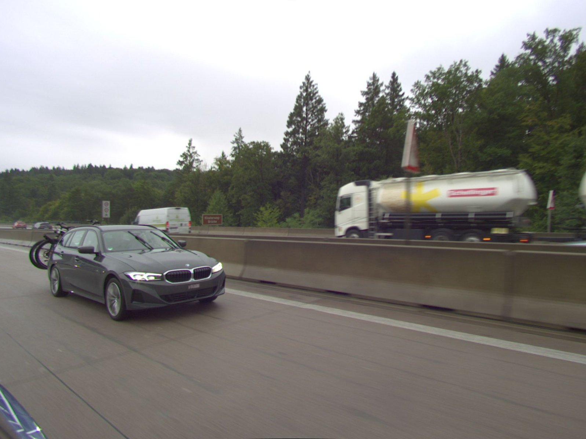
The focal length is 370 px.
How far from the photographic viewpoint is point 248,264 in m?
9.27

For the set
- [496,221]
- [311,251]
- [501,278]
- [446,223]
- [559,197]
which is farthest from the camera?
[446,223]

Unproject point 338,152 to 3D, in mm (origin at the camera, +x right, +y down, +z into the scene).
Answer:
(7252, -10192, 57376)

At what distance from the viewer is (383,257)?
268 inches

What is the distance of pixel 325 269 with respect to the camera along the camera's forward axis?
7664 mm

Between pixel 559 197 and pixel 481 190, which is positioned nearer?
pixel 559 197

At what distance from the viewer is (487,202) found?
15.7 m

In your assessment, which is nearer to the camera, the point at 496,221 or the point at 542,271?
the point at 542,271

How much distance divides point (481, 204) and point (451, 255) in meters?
11.5

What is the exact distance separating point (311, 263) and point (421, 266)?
2423 millimetres

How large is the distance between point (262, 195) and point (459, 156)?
3297cm

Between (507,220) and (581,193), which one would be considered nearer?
(581,193)

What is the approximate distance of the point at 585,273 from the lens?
15.9 ft

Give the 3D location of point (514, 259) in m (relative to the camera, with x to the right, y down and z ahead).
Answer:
(3.28, 0.57, 5.39)

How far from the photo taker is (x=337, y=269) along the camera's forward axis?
7.49m

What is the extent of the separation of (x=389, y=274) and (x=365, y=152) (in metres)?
58.6

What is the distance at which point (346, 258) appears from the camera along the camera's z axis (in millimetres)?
7318

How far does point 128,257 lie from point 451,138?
177 ft

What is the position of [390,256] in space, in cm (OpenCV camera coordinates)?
(181, 68, 674)

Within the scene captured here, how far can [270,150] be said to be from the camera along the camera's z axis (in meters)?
68.8

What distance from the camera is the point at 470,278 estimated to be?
5777mm

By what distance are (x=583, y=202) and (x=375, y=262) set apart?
12.6 m

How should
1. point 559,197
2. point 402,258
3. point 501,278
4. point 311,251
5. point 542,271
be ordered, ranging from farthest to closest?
1. point 559,197
2. point 311,251
3. point 402,258
4. point 501,278
5. point 542,271
